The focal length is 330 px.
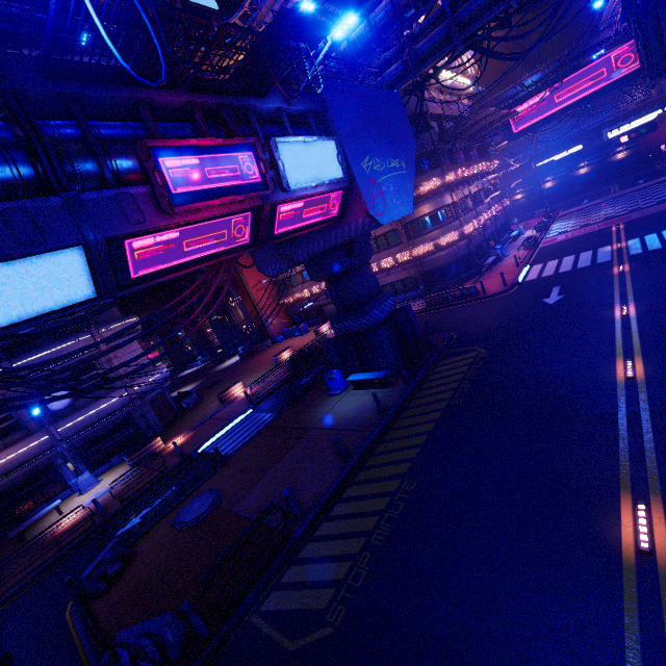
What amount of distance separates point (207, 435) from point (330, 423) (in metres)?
9.96

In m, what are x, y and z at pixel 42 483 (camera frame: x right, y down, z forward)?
(-18.34, 9.48, 21.00)

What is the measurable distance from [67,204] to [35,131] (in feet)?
4.68

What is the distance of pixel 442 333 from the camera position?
20.7 m

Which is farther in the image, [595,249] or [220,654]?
[595,249]

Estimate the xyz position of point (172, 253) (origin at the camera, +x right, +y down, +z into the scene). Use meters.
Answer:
(-4.21, -2.09, 8.73)

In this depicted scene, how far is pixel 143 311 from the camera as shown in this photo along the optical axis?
33656mm

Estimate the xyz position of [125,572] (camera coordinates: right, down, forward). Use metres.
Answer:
(-7.38, 8.53, 11.84)

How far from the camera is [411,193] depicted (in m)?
17.0

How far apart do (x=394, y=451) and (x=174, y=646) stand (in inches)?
315

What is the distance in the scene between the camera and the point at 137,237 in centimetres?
776

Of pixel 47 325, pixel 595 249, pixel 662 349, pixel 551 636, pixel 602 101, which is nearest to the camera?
pixel 551 636

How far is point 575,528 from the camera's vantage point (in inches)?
280

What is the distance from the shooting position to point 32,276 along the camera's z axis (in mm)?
6469

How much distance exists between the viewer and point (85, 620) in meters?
8.55

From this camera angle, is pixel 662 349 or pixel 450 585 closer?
pixel 450 585

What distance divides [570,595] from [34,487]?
90.6 ft

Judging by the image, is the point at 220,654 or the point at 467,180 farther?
the point at 467,180

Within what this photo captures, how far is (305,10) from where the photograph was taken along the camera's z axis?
1144 inches

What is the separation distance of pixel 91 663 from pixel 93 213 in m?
11.5

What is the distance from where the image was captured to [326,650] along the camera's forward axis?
6.93 m

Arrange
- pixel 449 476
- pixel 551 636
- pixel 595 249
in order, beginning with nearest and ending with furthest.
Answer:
pixel 551 636 < pixel 449 476 < pixel 595 249

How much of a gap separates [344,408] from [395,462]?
17.8 feet
